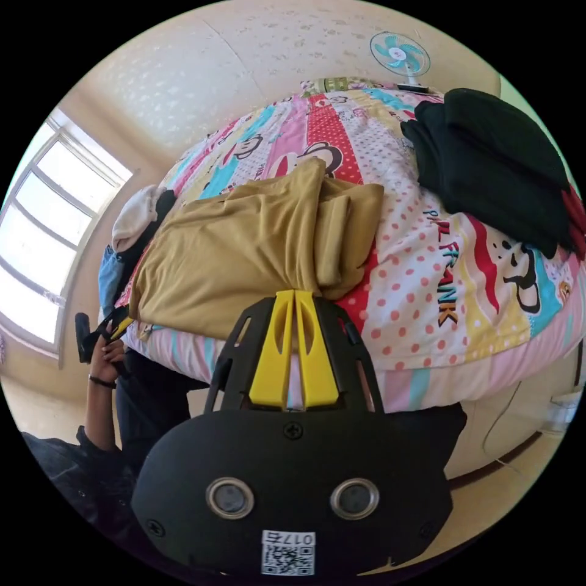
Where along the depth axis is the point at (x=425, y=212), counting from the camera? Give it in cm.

roughly 18.0 cm

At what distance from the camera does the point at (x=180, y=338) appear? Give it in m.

roughly 0.253 m

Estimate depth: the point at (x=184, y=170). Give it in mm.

roughly 808 mm

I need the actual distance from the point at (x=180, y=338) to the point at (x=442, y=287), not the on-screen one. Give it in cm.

roughly 37.8 cm

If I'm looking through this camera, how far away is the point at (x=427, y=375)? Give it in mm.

roughly 129 mm

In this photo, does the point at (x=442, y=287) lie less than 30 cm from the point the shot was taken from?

yes

